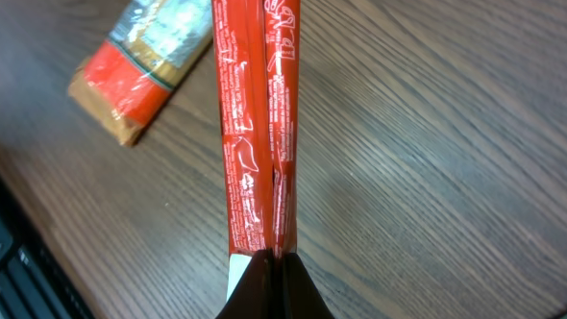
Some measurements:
- Can you measure pixel (247,112) to pixel (309,34) in centimetres?
= 18.7
- Work out how far pixel (309,34) is from the camera's viewpoint. [centimetres]
= 25.5
- What's the camera depth reading for pixel (283,109) in centimetres?
= 9.3
- So how far away from us is pixel (4,81) in this picture in centimetres?
= 34.4
- For this image, is pixel (247,112) less than 16 cm away from the camera?
= yes
- Tell me the distance from the viewpoint to pixel (68,76). [centimetres]
= 31.9
- What's the distance to pixel (303,93) from the camera position in centimetres?
= 25.2
- Quick one: depth of pixel (435,253) in centimetres?
= 21.7
